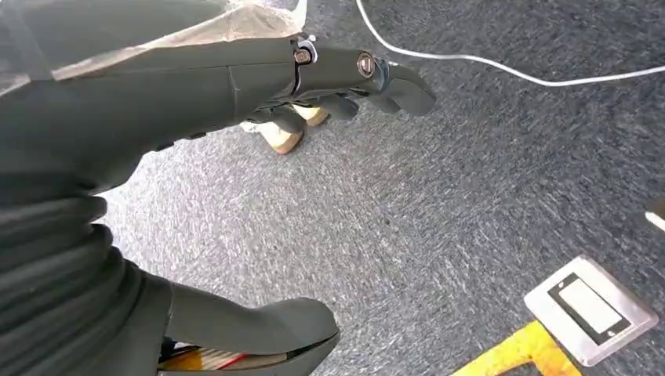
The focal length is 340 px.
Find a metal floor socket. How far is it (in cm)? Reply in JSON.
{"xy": [592, 313], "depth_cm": 47.7}
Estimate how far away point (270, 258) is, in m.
0.841
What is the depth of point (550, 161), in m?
0.586
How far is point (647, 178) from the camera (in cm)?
50.4
